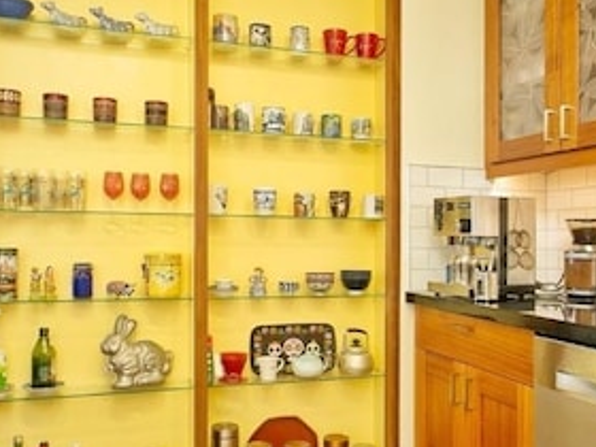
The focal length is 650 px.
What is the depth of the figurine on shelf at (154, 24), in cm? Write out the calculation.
Edge pixels: (134, 15), (179, 33)
Real span ≈ 18.6 cm
Span in pixels = sqrt((179 - 134)^2 + (33 - 15)^2) = 48 px
Distance = focal length * real span / span in pixels = 650 * 18.6 / 48 = 251.9 cm
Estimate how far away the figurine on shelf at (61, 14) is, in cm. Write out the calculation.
Edge pixels: (40, 3), (86, 26)
Real span ≈ 19.0 cm
Span in pixels = sqrt((86 - 40)^2 + (26 - 3)^2) = 51 px
Distance = focal length * real span / span in pixels = 650 * 19.0 / 51 = 242.2 cm
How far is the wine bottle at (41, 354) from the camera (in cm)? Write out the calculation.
Edge pixels: (43, 326), (43, 389)
Real span ≈ 23.1 cm
Span in pixels = 389 - 326 = 63 px
Distance = focal length * real span / span in pixels = 650 * 23.1 / 63 = 238.3 cm
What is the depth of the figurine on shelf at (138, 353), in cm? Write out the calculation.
Edge pixels: (124, 313), (124, 389)
Real span ≈ 28.6 cm
Span in pixels = 389 - 313 = 76 px
Distance = focal length * real span / span in pixels = 650 * 28.6 / 76 = 244.6 cm
